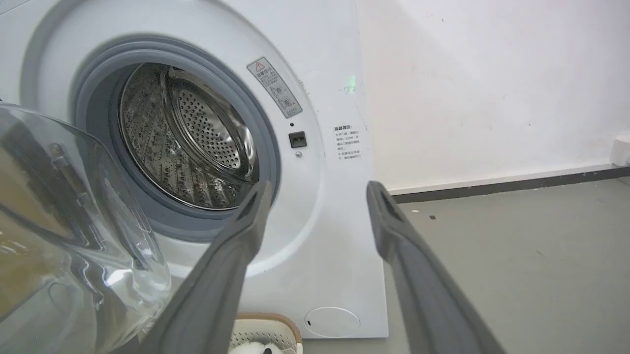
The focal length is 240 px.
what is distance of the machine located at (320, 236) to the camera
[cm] approximately 38.8 centimeters
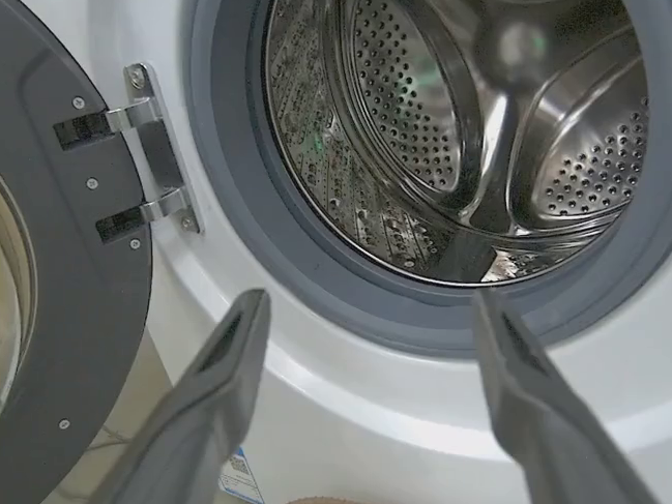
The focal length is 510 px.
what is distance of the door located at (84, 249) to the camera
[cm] approximately 38.4 centimeters
